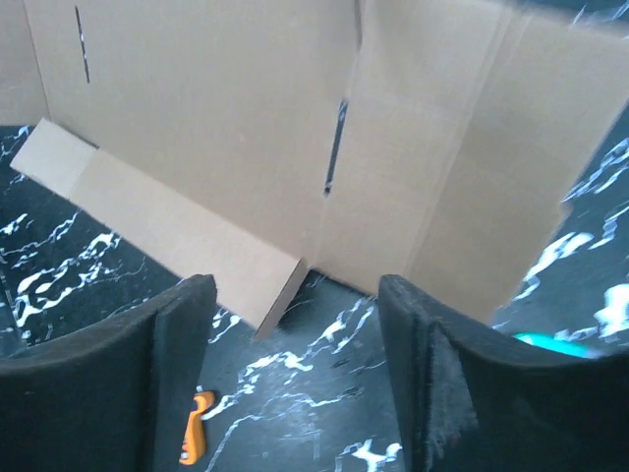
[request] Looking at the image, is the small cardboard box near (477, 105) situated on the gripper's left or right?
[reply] Right
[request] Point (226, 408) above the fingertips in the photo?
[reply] No
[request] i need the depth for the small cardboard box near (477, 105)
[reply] 6.7 in
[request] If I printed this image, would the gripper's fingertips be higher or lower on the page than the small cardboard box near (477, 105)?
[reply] Lower
